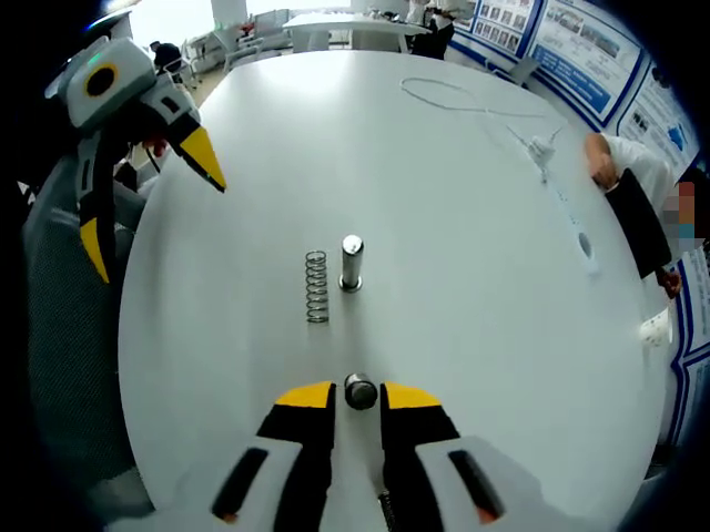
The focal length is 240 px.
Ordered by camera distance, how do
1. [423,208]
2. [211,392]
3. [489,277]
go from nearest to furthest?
[211,392], [489,277], [423,208]

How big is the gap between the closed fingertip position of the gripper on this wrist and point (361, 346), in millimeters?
35

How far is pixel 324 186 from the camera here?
0.212 m

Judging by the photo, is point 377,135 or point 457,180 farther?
point 377,135

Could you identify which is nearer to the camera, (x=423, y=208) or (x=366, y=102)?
(x=423, y=208)

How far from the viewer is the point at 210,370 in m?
0.142

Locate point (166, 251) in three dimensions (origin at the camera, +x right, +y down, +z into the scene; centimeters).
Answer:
(-19.4, -2.3, 17.7)

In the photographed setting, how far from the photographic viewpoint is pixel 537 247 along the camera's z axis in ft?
0.673

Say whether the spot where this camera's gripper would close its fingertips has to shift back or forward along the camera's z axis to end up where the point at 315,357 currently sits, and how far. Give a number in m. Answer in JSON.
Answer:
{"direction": "forward", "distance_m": 0.029}

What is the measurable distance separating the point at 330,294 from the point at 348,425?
0.318ft

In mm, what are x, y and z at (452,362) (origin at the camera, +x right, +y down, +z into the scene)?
(70, 67, 157)

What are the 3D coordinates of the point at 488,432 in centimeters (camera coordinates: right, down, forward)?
(10.4, 12.9, 13.4)

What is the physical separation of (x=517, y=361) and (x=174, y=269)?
321mm

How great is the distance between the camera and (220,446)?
0.119 m

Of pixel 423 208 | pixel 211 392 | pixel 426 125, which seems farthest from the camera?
pixel 426 125

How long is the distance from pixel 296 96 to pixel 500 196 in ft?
1.113

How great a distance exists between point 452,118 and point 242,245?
1.155ft

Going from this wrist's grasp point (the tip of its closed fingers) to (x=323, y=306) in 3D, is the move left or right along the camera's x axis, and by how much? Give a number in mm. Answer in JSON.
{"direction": "left", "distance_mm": 30}

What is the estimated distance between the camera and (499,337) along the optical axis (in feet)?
0.544

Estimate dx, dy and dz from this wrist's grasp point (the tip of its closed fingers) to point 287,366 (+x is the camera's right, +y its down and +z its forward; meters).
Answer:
(-0.054, 0.003, 0.024)

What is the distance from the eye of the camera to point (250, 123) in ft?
0.847

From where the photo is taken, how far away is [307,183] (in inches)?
8.38

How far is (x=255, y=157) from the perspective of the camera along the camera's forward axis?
8.94 inches

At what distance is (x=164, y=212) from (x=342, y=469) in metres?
0.309

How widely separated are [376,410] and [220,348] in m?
0.124

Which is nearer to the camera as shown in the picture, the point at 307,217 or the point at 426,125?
the point at 307,217

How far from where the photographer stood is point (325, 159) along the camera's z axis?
0.228 metres
